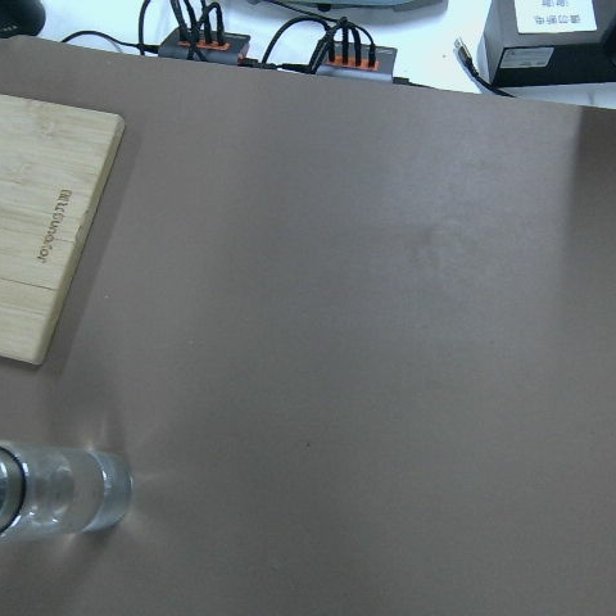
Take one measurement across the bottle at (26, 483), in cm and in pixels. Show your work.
Real size ≈ 5.5 cm
Edge pixels: (26, 444), (26, 538)
Size in pixels = 538 - 444 = 94 px
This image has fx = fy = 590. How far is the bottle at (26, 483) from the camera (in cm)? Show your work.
Distance = focal length * real size / size in pixels = 590 * 5.5 / 94 = 34.5 cm
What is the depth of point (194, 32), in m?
0.664
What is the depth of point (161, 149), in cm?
55.6
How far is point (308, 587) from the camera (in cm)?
45.0
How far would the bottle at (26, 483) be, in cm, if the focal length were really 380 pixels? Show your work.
Distance = focal length * real size / size in pixels = 380 * 5.5 / 94 = 22.2 cm
